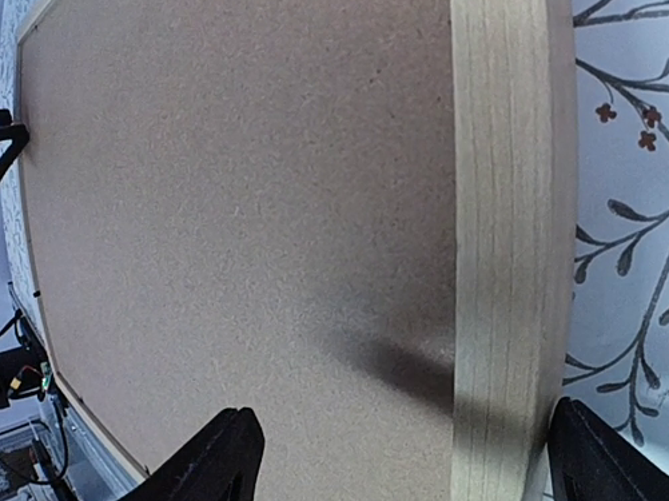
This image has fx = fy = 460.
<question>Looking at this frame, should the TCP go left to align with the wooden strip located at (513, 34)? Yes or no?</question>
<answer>no</answer>
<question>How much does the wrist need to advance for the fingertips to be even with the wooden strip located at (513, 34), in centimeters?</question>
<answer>Around 2 centimeters to go.</answer>
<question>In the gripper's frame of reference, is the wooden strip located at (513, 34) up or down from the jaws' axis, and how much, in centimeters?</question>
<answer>Go 8 centimeters up.</answer>
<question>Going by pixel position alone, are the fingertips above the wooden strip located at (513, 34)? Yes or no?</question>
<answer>No.</answer>
